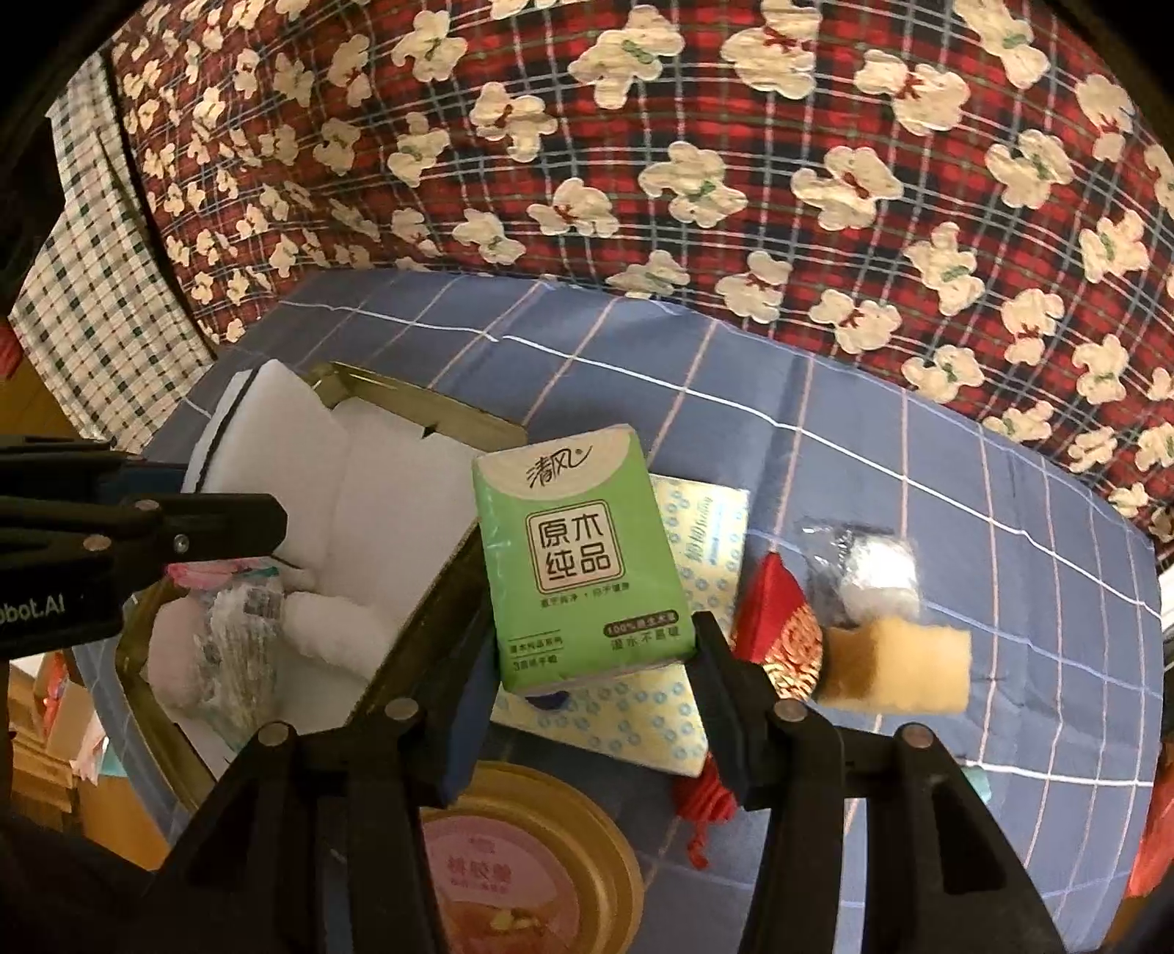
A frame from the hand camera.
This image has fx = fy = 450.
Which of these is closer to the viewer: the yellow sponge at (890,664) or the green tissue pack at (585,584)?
The green tissue pack, I think.
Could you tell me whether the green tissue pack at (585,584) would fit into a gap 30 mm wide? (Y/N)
N.
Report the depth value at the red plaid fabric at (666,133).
Depth: 22.6 cm.
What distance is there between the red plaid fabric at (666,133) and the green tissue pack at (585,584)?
That's roughly 30.0 cm.
